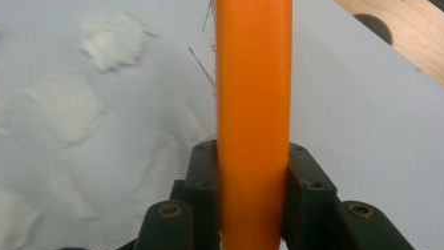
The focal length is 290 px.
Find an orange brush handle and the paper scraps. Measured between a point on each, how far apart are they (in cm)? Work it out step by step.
Orange brush handle: at (253, 109), depth ≈ 8.3 cm
Paper scraps: at (67, 109), depth ≈ 20.2 cm
Gap in the image plane ≈ 11.8 cm
Depth gap = 20.2 - 8.3 = 11.9 cm
Distance = sqrt(gap in the image plane^2 + depth gap^2) = sqrt(11.8^2 + 11.9^2) = 16.8 cm
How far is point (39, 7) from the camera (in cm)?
22.1
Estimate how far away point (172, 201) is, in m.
0.075
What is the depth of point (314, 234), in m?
0.077
